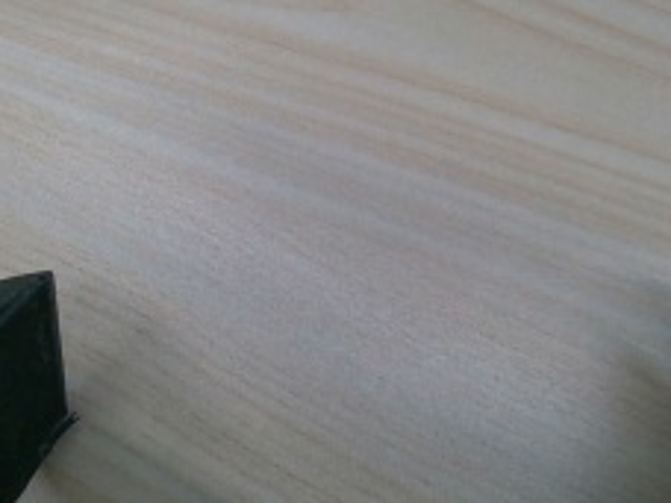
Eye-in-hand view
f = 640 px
Pixel (366, 380) vs pixel (42, 292): how much deeper into the scene is the first in cm? A rough figure will do. Say it as you would aloud.
three centimetres

Could you work out the distance between pixel (13, 269) and pixel (481, 480) in cm? A rough figure will do. Say it as you would aloud.
eight centimetres

Roughly how much farther back than pixel (481, 480) is pixel (201, 33) in cm? A rough figure will do. Say it as you would aloud.
four centimetres

How far does pixel (154, 322) lie from the point of view of this shot in cm? A rough figure will do. Say it as you would aloud.
ten centimetres

Pixel (42, 292) to pixel (269, 10), how far in cm? A rough figure will do. Say it as you would aloud.
eight centimetres

Depth to pixel (269, 10), please. (Unit: cm) A rough figure will do. Say it as you would aloud.
thirteen centimetres

If I'm looking through this camera, how far away is pixel (13, 269) in cm? A rough figure will do. Say it as you would aloud.
eleven centimetres

If you measured straight from pixel (154, 322) to pixel (201, 33) with a ruler, what would you get in cm? A rough figure will do. Say it as you would aloud.
six centimetres

